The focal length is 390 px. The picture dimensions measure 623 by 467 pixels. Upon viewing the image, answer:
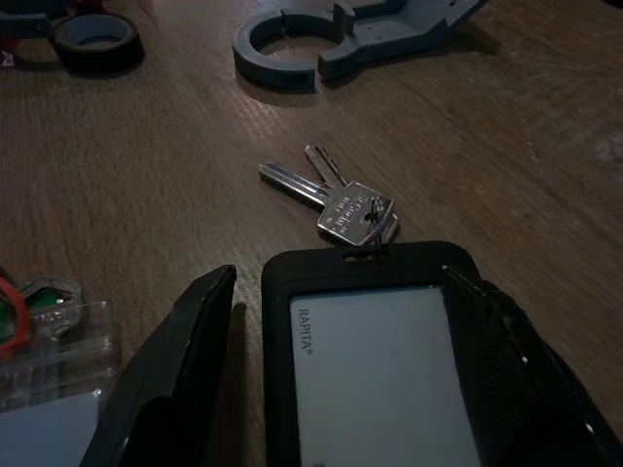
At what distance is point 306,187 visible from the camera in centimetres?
14.7

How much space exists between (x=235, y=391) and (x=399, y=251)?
6.3 cm

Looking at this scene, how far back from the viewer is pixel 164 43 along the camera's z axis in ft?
0.75

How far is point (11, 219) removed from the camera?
141 millimetres

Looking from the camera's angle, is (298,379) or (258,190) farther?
(258,190)

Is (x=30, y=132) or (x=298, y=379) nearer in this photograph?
(x=298, y=379)

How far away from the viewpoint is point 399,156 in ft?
0.54

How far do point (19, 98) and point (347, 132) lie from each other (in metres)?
0.16

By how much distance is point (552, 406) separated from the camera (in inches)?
2.49

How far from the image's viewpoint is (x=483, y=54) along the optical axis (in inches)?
8.57

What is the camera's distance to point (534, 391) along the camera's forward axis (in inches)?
2.59

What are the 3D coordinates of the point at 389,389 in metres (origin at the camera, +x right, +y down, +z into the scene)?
(0.019, 0.039, 0.097)

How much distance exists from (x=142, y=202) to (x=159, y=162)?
2.3 cm

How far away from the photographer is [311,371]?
0.10 metres

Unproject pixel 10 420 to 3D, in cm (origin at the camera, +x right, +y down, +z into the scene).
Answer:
(-7.5, 4.6, 9.5)

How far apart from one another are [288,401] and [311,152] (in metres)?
0.10

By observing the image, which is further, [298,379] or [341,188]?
[341,188]

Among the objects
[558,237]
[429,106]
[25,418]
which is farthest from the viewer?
[429,106]

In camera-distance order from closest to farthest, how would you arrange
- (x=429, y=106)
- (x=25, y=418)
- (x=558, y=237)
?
(x=25, y=418) < (x=558, y=237) < (x=429, y=106)

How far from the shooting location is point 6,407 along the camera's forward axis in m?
0.10

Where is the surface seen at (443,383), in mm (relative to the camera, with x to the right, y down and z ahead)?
(33, 38, 99)

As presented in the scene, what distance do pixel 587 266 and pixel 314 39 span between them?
0.19 metres

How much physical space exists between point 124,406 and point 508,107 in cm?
19.8
